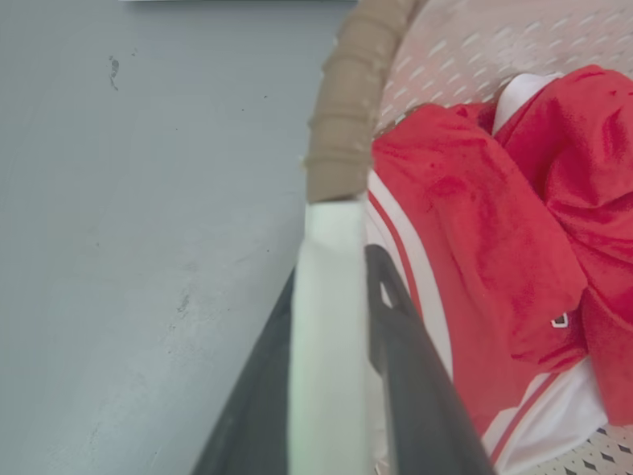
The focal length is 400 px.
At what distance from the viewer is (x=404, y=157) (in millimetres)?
209

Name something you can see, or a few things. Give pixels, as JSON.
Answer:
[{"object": "white loop handle", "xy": [324, 318]}]

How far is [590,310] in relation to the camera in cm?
20.8

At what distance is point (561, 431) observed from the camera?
0.768 feet

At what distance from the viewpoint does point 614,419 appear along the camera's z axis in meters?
0.227

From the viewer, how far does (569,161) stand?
19.4cm

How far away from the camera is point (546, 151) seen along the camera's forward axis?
0.201 m
